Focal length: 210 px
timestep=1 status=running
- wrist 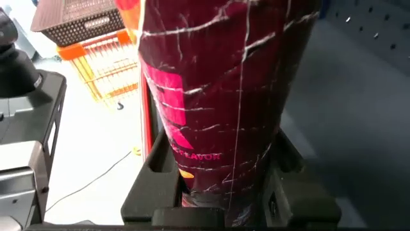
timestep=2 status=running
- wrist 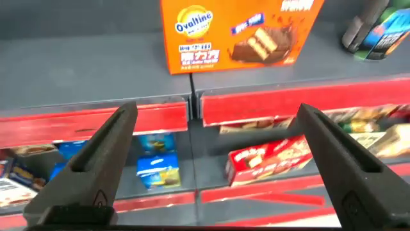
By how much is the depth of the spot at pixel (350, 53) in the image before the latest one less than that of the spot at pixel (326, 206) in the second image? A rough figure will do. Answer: 0.63 metres
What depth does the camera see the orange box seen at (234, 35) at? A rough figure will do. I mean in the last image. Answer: 0.25 metres
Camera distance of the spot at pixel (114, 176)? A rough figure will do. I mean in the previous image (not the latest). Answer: 1.12 metres
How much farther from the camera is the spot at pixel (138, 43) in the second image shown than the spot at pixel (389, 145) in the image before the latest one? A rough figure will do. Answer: 0.14 metres
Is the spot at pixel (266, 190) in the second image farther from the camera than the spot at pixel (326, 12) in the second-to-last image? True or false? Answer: true
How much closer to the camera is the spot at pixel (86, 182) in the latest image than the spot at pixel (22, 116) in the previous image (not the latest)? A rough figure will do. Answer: 0.28 metres
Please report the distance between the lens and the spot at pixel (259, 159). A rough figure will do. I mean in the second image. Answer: 0.54 metres
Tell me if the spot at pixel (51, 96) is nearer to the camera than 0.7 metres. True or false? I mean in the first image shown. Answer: true
